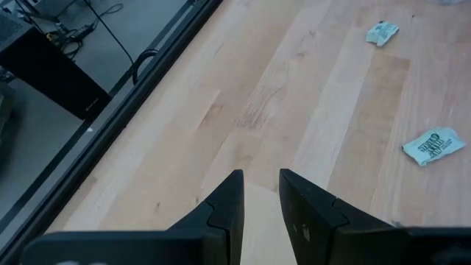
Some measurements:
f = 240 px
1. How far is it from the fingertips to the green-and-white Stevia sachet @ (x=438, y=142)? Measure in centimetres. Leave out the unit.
27.3
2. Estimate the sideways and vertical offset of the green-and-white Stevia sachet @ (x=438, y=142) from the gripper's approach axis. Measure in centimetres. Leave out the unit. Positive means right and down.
22.0, 4.5
